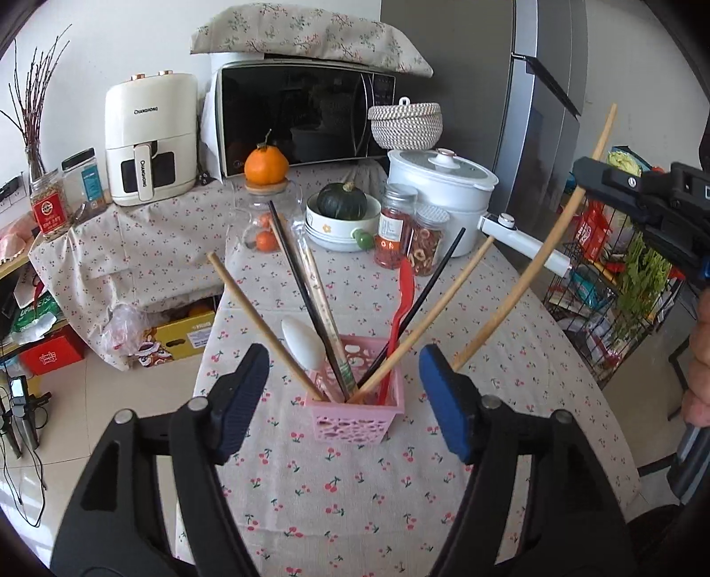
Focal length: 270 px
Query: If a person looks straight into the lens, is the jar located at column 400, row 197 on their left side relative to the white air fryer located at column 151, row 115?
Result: yes
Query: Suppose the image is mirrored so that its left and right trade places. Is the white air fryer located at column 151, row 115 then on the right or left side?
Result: right
